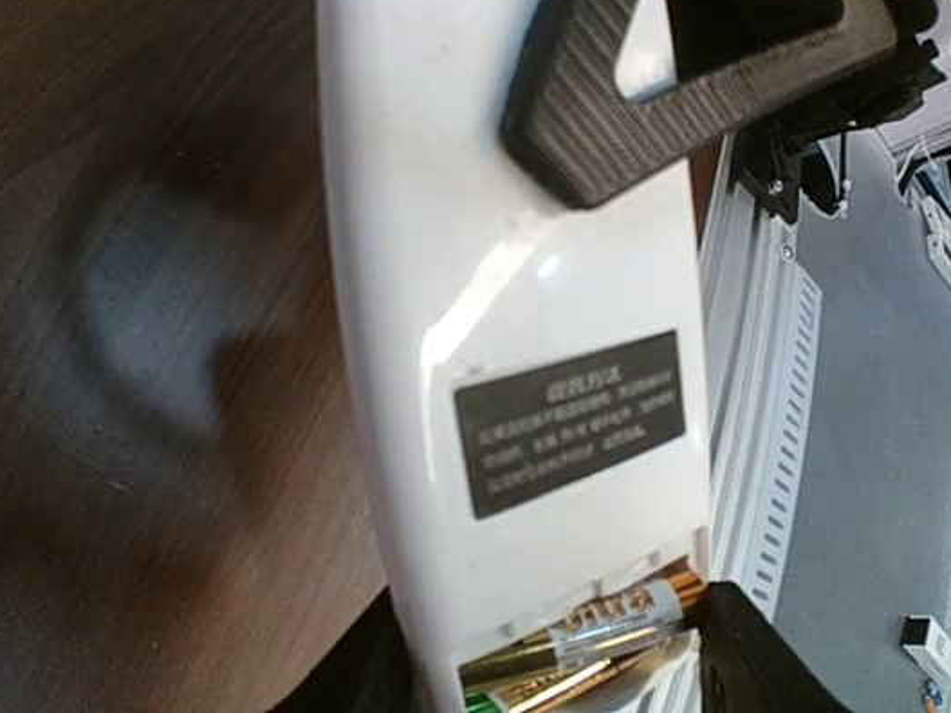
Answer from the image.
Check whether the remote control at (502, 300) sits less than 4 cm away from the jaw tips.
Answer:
No
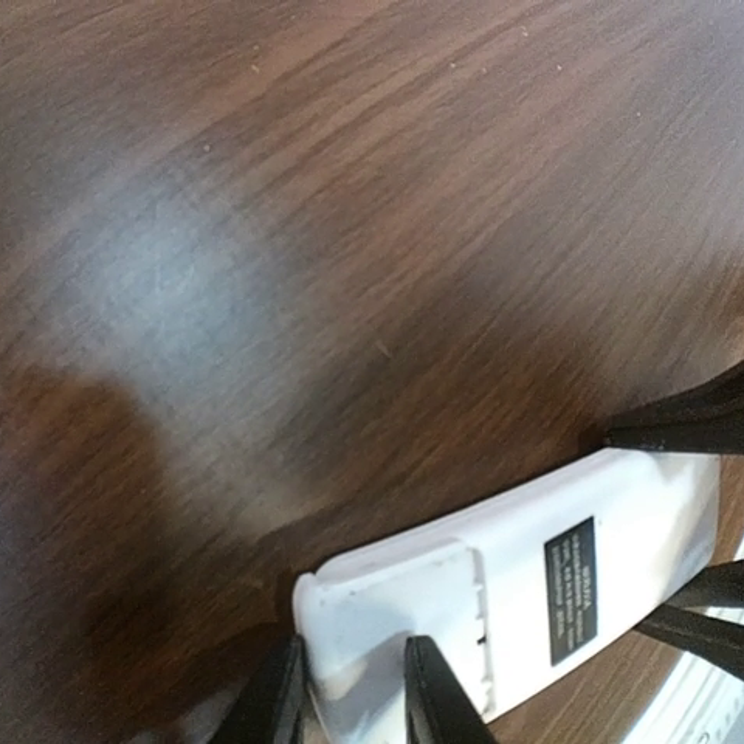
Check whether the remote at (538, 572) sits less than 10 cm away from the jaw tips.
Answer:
Yes
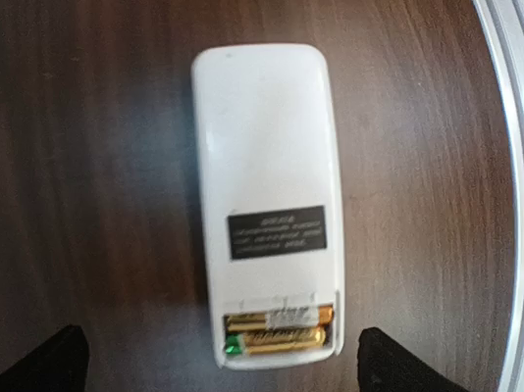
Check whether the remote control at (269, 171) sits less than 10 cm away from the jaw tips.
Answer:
Yes
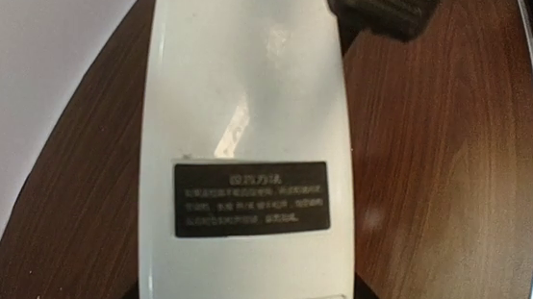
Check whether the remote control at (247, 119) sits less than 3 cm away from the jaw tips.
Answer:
No
